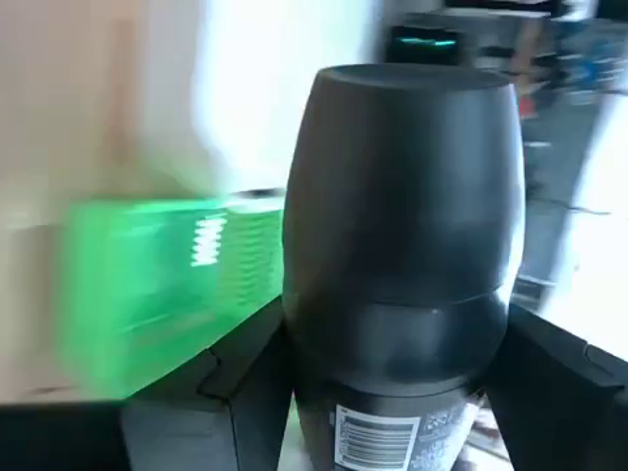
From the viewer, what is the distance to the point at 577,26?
256.8 centimetres

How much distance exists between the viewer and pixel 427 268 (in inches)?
2.67

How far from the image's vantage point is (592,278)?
2.924 meters

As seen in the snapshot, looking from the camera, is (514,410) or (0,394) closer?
(514,410)

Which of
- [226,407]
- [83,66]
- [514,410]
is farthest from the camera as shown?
[83,66]

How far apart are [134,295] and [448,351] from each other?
26.2cm

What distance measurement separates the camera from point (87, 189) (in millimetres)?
242

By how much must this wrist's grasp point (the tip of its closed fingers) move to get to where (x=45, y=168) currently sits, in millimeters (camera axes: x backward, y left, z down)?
(-111, 151, -52)

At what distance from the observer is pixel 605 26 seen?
2.500 meters

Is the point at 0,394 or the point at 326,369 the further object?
the point at 0,394

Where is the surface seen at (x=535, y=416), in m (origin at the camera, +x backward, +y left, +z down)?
(-0.071, -0.039, 0.032)

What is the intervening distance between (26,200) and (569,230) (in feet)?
11.115

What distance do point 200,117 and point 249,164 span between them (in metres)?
0.069

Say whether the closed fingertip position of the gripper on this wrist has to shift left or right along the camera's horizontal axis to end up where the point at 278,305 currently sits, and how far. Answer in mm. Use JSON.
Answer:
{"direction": "left", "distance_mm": 28}

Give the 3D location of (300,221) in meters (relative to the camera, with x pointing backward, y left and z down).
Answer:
(-0.075, 0.002, -0.002)

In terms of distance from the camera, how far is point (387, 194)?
0.216 feet

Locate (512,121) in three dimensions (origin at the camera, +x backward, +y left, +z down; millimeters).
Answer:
(-69, -34, -19)

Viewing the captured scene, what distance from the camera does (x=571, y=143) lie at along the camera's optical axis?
2.777 meters

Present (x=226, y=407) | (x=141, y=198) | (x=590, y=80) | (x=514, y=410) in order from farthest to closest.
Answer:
(x=590, y=80) → (x=141, y=198) → (x=514, y=410) → (x=226, y=407)

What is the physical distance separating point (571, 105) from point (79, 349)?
322.7 cm

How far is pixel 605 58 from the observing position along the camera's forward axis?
2.542 meters

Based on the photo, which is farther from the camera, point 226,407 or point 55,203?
point 55,203

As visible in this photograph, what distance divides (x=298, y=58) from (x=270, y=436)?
31.2cm

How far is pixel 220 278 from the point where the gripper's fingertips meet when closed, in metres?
0.265

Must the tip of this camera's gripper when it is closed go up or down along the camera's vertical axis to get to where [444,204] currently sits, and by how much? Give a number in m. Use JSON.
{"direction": "up", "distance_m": 0.023}

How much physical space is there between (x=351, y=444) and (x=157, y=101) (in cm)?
23.8

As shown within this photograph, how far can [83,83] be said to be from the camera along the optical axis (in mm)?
223
